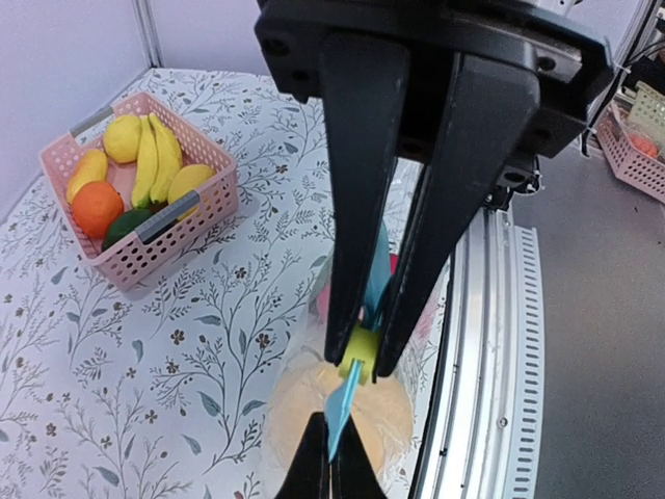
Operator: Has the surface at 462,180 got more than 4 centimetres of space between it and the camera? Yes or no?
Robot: yes
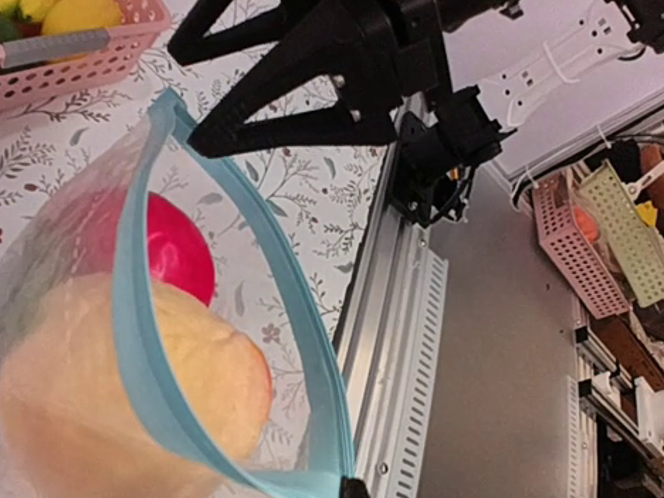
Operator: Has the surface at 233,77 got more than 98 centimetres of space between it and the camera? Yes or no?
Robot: no
